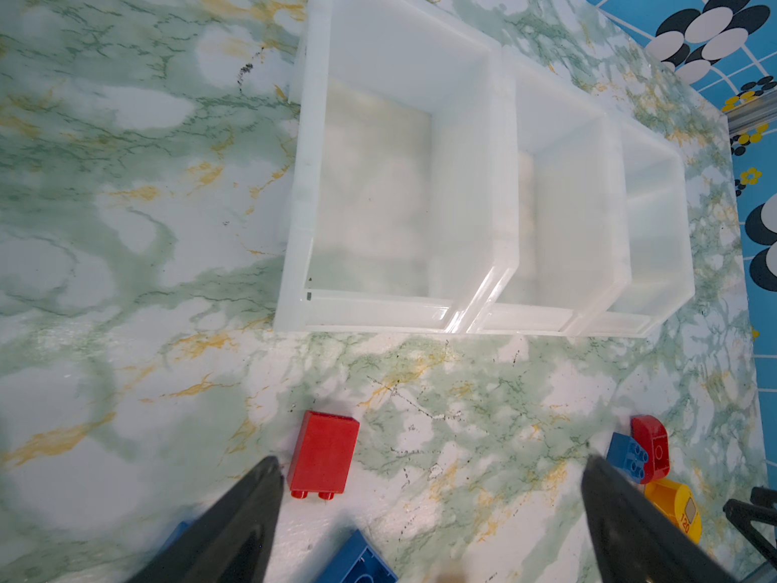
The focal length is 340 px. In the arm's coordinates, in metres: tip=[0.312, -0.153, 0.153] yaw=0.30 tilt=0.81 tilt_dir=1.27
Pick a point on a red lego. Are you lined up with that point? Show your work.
Red lego: at (323, 452)
Going straight down, the gripper lands at: (311, 402)
Gap right in the picture ≈ 0.005 m
Gap up in the picture ≈ -0.026 m
Picture right, in the arm's axes = (cos(yaw), sin(yaw)) = (cos(0.30), sin(0.30)) = (0.955, 0.296)
Picture up, in the arm's axes = (-sin(yaw), cos(yaw)) = (-0.296, 0.955)
Move = gap right × picture right + gap up × picture up = 0.005 × (0.955, 0.296) + (-0.026) × (-0.296, 0.955) = (0.012, -0.023) m
Target = tip + move = (0.312, -0.153) + (0.012, -0.023) = (0.324, -0.176) m
Distance to move = √(0.012² + (-0.023)²) = 0.026 m
Lined up (within 0.02 m)? 0.026 ≥ 0.02, so no
